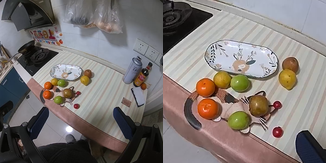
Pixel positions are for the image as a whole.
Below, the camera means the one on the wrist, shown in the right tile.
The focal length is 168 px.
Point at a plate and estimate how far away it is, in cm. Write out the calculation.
Pixel: (242, 59)
Endpoints: (205, 52), (279, 65)
Size in pixels = sqrt((279 - 205)^2 + (65 - 52)^2) = 75 px
Actual size: about 28.3 cm
Depth = focal length * actual size / size in pixels = 168 * 28.3 / 75 = 63.4 cm
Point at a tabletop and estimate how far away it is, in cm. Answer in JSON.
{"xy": [313, 88], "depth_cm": 56.6}
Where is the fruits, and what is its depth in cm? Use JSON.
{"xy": [240, 83], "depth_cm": 53.2}
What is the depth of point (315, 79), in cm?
58.8
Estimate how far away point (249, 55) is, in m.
0.646
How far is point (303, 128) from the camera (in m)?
0.486
